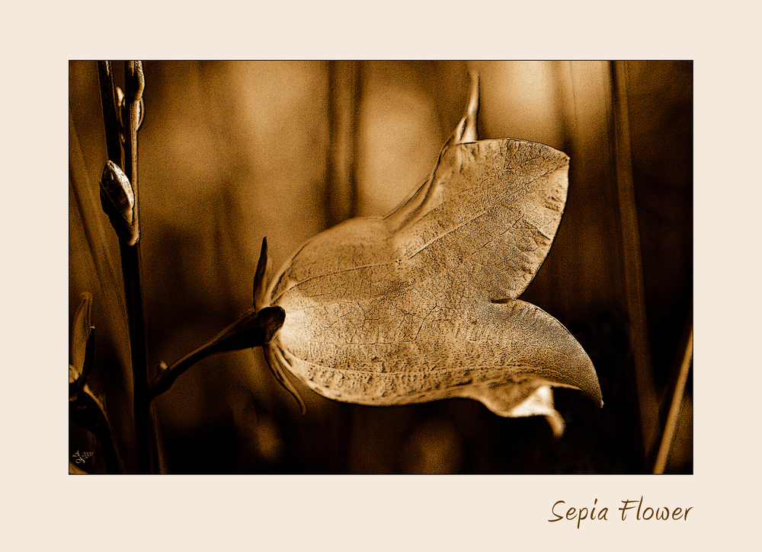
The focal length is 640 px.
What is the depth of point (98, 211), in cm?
5.9
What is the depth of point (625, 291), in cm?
5.9
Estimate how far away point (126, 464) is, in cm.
6.0
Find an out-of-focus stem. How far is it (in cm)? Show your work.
Position in the image: (135, 283)
Edges: (129, 61), (144, 472)
Apparent size = √((144 − 129)² + (472 − 61)²) = 411 px
Physical size ≈ 3.8 cm
Distance = focal length × physical size / apparent size = 640 × 3.8 / 411 = 5.9 cm
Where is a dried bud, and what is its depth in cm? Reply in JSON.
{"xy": [119, 202], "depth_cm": 5.8}
